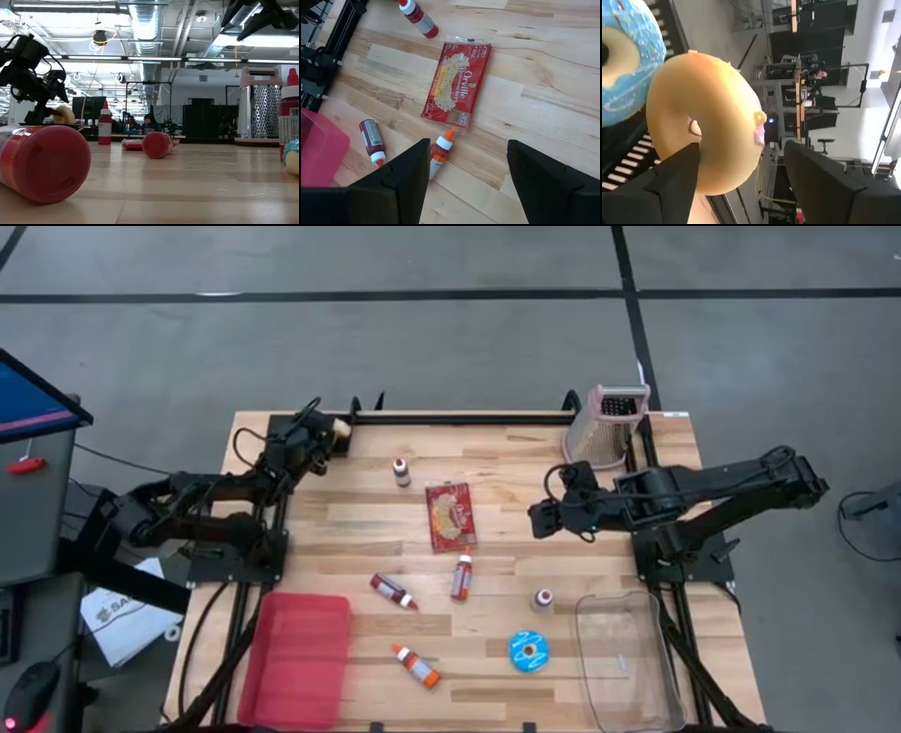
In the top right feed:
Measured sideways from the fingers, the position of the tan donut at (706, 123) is 20 millimetres to the left.
